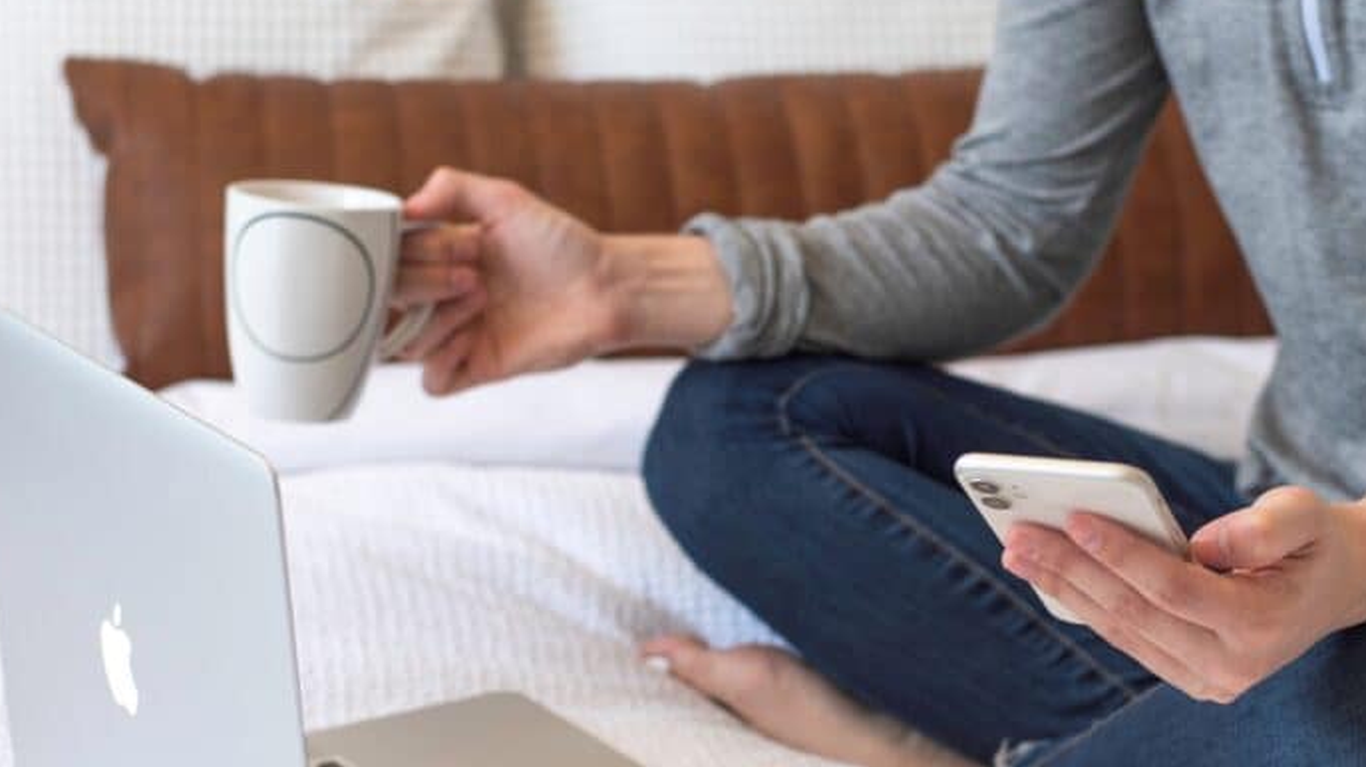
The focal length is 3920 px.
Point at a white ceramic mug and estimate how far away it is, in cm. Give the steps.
Pixel: (309, 295)
Opposite edges: (307, 420), (309, 179)
Size in the image = sqrt((309 - 307)^2 + (420 - 179)^2) = 241 px
Physical size ≈ 10.8 cm
Depth = focal length * physical size / size in the image = 3920 * 10.8 / 241 = 175.7 cm
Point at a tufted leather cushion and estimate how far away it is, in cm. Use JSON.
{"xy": [603, 181], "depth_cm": 228.9}
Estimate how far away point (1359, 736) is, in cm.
161.3
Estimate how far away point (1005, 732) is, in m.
1.84
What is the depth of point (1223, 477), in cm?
196.7
